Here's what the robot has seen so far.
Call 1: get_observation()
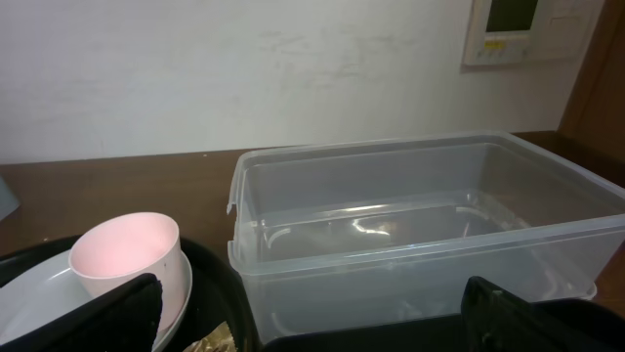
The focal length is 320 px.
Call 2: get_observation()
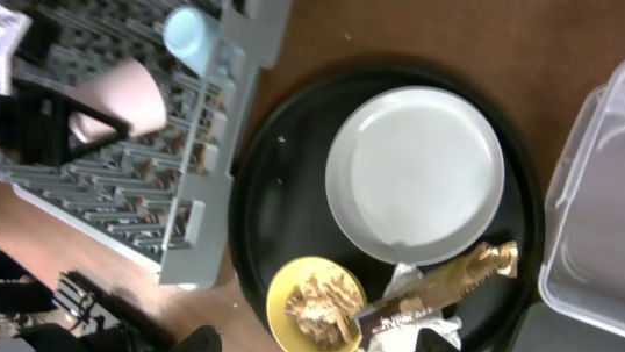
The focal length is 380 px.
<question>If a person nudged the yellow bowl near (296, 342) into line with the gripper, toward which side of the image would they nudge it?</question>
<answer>Right.</answer>
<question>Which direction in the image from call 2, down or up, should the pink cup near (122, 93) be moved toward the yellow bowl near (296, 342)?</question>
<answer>Down.</answer>
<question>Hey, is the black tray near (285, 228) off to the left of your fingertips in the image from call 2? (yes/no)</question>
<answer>Yes.</answer>
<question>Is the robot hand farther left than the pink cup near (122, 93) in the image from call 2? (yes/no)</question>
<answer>No.</answer>
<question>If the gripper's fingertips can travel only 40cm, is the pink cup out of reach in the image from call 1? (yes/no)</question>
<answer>No.</answer>
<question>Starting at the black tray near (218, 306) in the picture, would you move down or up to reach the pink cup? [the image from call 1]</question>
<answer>Up.</answer>
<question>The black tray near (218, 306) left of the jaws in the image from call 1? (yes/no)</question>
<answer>Yes.</answer>
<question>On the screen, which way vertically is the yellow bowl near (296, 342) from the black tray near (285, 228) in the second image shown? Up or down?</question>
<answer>Down.</answer>
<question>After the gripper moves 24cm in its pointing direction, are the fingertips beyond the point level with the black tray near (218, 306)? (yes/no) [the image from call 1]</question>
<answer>Yes.</answer>
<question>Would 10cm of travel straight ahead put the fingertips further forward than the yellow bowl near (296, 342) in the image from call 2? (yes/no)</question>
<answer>No.</answer>
